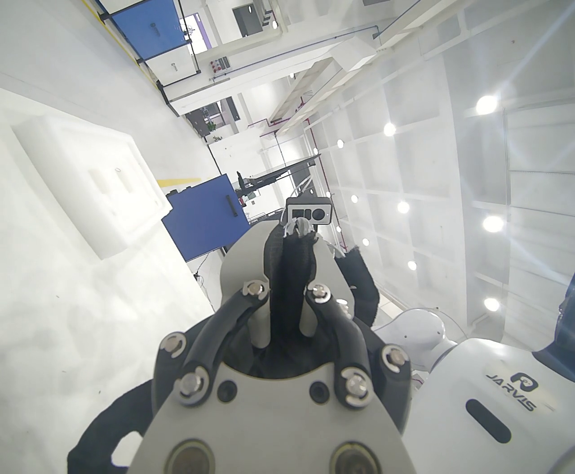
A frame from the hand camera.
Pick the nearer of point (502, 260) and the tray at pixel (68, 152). The closer one is the tray at pixel (68, 152).
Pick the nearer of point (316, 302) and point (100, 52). The closer one is point (316, 302).
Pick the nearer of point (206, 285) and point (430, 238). The closer one is point (206, 285).
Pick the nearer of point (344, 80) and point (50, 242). The closer one is point (50, 242).
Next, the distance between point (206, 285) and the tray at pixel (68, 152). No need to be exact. My estimate is 2.4 metres.
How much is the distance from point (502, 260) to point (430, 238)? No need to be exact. Roughly 1.2 metres in a straight line.
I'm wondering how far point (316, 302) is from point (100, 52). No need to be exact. Straight line: 3.5 metres.
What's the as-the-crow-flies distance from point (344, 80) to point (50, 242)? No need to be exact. About 5.5 metres apart.
